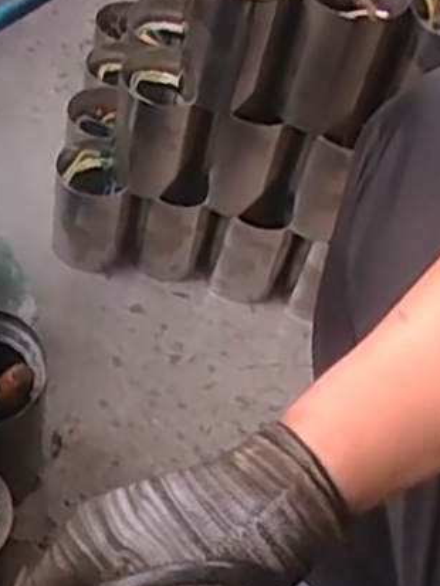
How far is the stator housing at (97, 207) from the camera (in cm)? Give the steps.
Edges: (95, 143), (88, 273)
True size ~ 15.0 cm
Size in the image = sqrt((95 - 88)**2 + (273 - 143)**2) = 130 px
Focal length ~ 870 px
Distance = focal length * true size / size in the image = 870 * 15.0 / 130 = 100.4 cm
